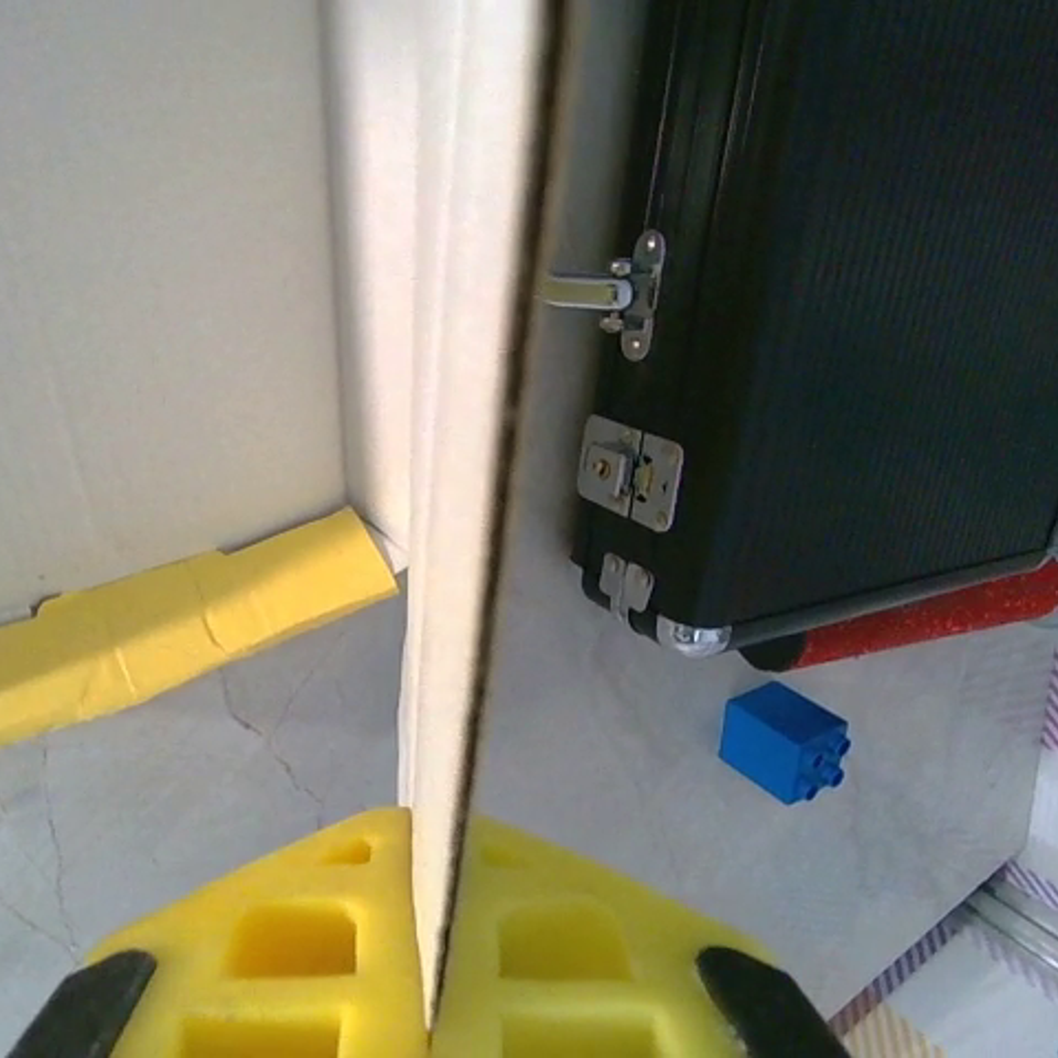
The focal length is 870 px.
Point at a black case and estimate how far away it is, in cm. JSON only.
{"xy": [876, 181], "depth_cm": 21.9}
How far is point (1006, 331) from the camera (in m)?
0.27
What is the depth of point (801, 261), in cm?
21.6
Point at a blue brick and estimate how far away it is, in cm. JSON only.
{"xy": [787, 743], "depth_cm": 35.8}
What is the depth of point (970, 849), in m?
0.59
